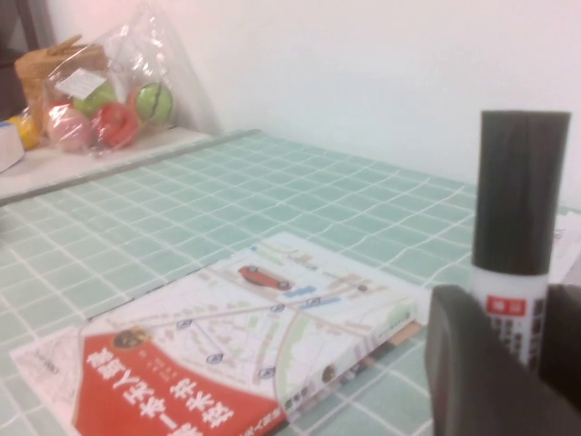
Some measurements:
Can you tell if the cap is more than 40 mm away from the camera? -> Yes
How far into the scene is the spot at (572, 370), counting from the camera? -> The spot at (572, 370) sits about 98 mm away.
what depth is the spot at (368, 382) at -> 372 mm.
